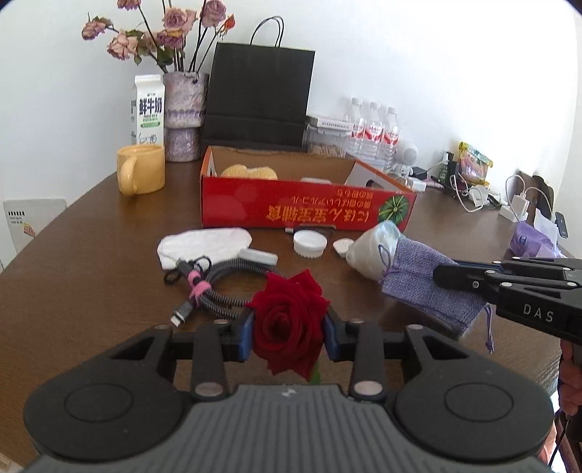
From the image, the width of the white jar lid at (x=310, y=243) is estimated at 4.0 cm.
